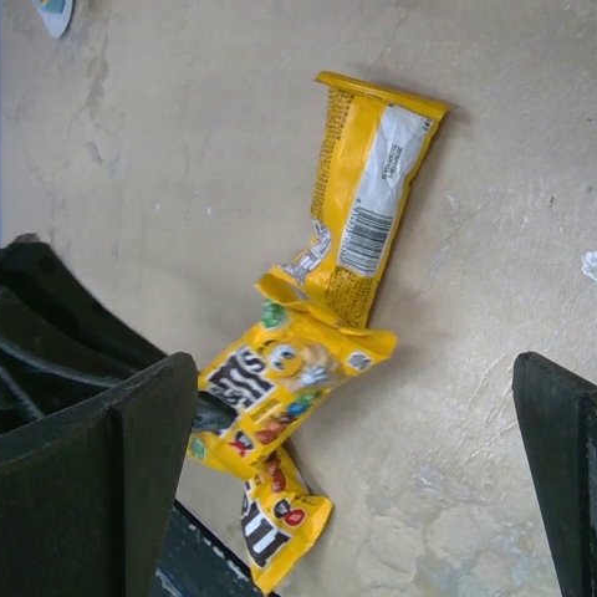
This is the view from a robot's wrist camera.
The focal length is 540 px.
From the end effector fingertips to the small yellow packet seen at (x=297, y=355) it is 9 cm.
